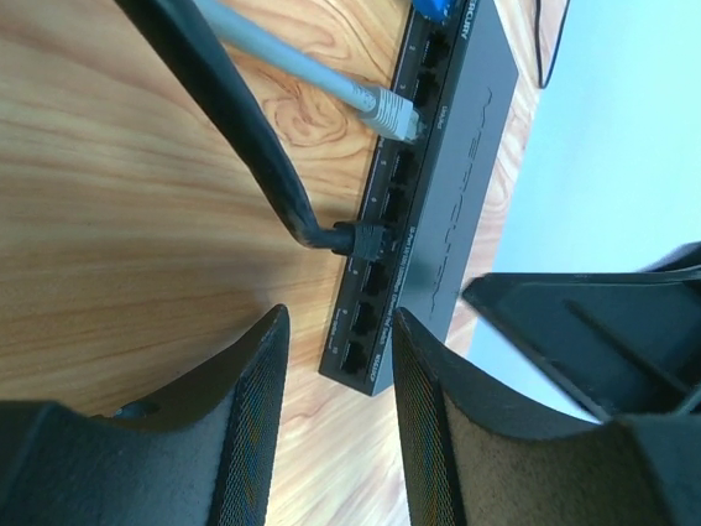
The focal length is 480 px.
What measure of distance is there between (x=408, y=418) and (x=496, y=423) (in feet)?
0.153

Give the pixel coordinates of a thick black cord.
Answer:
(348, 237)

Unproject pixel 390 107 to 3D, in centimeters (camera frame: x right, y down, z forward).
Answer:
(1.2, -4.9, 15.1)

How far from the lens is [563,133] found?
1.700 feet

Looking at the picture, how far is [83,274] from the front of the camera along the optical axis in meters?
0.090

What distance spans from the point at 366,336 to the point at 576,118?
44.0 cm

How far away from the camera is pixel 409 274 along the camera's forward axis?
7.16 inches

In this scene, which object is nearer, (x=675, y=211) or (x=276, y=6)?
(x=276, y=6)

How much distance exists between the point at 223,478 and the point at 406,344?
61mm

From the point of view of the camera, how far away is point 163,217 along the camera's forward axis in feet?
0.340

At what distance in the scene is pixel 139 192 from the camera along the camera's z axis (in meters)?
0.096

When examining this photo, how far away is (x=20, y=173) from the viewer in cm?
7.5

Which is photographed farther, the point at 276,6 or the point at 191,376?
the point at 276,6

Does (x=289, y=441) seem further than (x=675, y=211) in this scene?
No

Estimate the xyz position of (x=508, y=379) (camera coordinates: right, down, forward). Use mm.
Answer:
(186, 137, 572)

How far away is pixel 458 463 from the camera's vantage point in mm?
67

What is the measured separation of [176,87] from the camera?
0.317 ft

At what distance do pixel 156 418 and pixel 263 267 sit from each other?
0.257 feet
